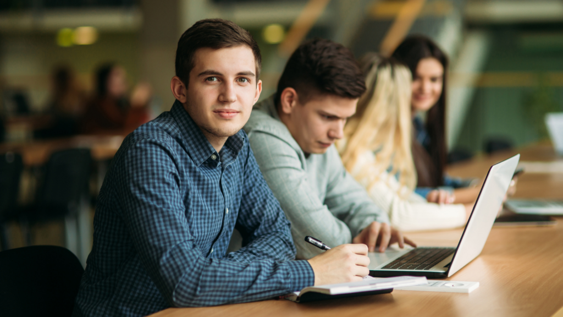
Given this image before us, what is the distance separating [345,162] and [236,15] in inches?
353

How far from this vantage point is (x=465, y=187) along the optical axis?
2.53 metres

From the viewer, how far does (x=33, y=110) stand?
9562mm

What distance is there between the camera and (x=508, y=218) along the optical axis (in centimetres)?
200

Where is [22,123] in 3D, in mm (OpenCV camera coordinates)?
(-2947, -398, 6031)

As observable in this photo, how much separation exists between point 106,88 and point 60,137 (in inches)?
29.7

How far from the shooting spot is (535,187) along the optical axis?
9.04 ft

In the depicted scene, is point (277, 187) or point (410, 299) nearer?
point (410, 299)

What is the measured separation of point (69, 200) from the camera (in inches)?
139

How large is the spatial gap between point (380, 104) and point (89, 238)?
3.16 m

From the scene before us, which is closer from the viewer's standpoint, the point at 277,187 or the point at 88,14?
the point at 277,187

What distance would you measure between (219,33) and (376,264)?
684 millimetres

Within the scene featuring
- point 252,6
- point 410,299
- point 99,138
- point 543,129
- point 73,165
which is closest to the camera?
point 410,299

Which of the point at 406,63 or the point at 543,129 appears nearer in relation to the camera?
the point at 406,63

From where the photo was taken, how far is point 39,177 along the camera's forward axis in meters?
3.96

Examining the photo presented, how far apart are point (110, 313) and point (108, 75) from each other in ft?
16.9

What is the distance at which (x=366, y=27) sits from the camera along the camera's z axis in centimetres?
778

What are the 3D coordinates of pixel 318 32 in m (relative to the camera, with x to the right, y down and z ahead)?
(0.61, -2.11, 8.84)

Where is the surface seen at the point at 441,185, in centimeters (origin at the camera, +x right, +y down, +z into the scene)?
(84, 14, 277)

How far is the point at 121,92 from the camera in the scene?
20.7 feet

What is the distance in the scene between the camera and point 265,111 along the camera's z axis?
5.52ft

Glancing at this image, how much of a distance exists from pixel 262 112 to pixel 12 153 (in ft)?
7.24

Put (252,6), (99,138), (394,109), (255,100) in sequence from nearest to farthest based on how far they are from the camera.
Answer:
(255,100) → (394,109) → (99,138) → (252,6)
